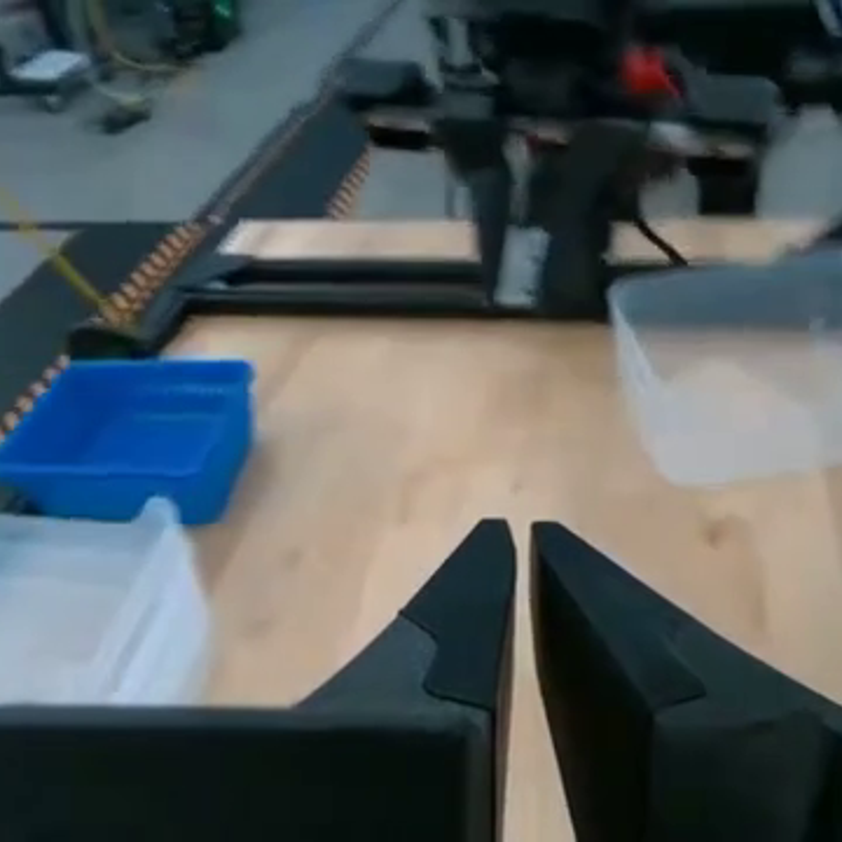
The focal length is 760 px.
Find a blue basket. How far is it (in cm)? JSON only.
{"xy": [134, 433], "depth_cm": 57.8}
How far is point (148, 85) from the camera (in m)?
3.93
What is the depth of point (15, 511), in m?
0.51
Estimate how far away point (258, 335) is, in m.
0.68
